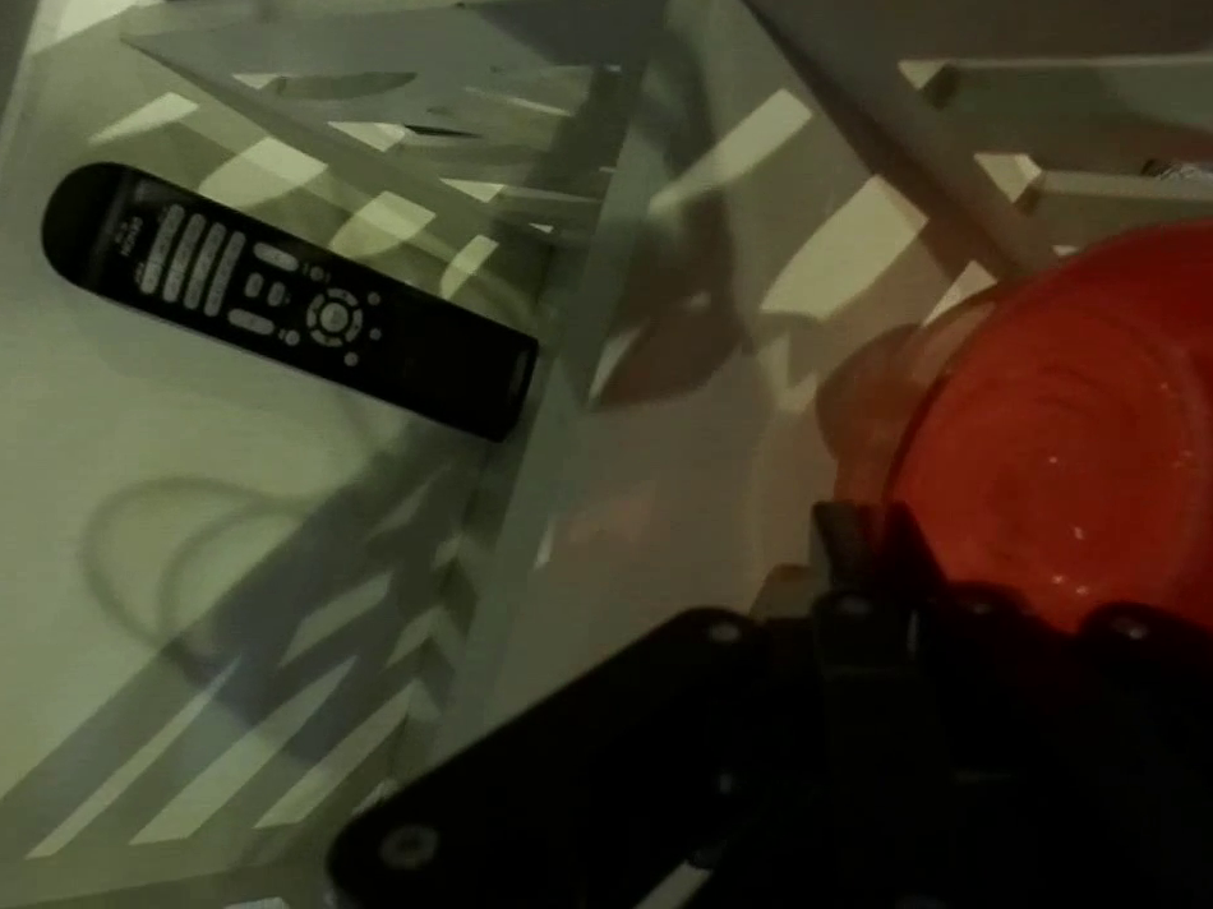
> Next: overall length of the remote at pixel 295,295. Give it in m. Return JSON.
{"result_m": 0.232}
> Would the remote at pixel 295,295 make it through a 0.03 m-wide passage? Return JSON.
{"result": false}
> how far the remote at pixel 295,295 from the bottom shelf at pixel 13,564
Give it in m. Return JSON.
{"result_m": 0.156}
> Give the depth of the remote at pixel 295,295 relative to the camera. Give it in m. Return JSON.
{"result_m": 0.406}
